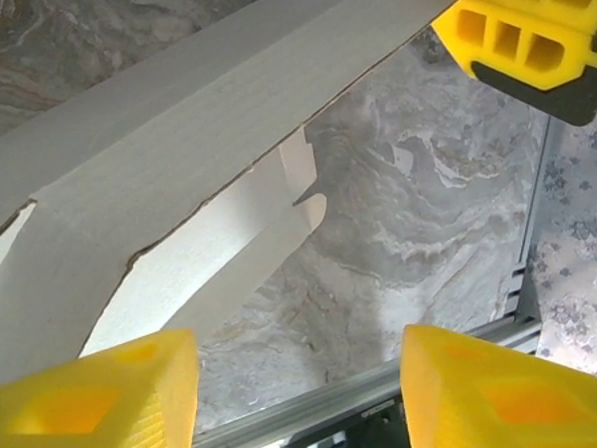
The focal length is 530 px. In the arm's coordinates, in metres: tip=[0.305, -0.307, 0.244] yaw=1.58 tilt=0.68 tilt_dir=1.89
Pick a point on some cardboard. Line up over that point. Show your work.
Cardboard: at (132, 211)
Going straight down, the gripper lands at: (26, 140)
Gap right in the image ~ -0.021 m (as if seen from straight overhead; perspective puts the point's pixel right of the landing spot)
Gap up in the image ~ 0.027 m (as if seen from straight overhead; perspective puts the point's pixel below the landing spot)
Image right, in the arm's axes = (cos(yaw), sin(yaw)) = (cos(1.58), sin(1.58)) = (-0.009, 1.000)
Image up, in the arm's axes = (-sin(yaw), cos(yaw)) = (-1.000, -0.009)
Move = gap right * image right + gap up * image up = -0.021 * (-0.009, 1.000) + 0.027 * (-1.000, -0.009) = (-0.027, -0.021) m
Goal = tip + move = (0.305, -0.307) + (-0.027, -0.021) = (0.278, -0.328) m
Length of the move = sqrt((-0.027)**2 + (-0.021)**2) = 0.034 m
Already lined up (within 0.02 m)? 0.034 >= 0.02, so no
